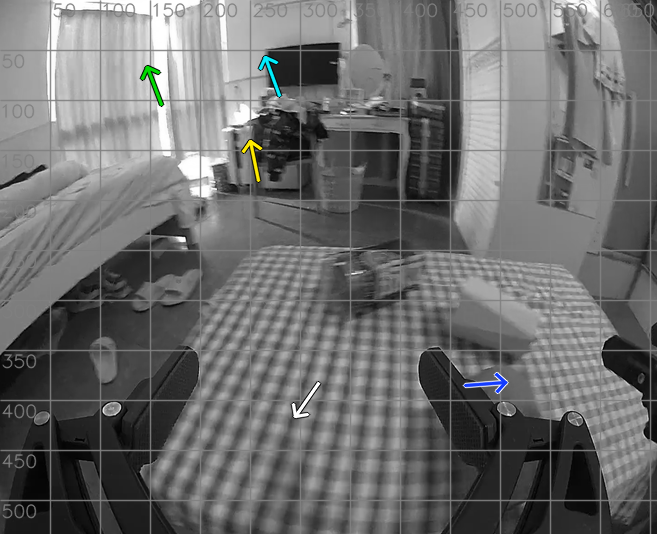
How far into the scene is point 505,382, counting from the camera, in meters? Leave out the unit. 0.16
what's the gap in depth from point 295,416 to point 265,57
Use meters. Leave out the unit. 2.05
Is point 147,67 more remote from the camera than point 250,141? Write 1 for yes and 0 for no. 1
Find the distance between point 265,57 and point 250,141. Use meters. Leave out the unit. 1.39
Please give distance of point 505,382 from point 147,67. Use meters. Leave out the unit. 3.91
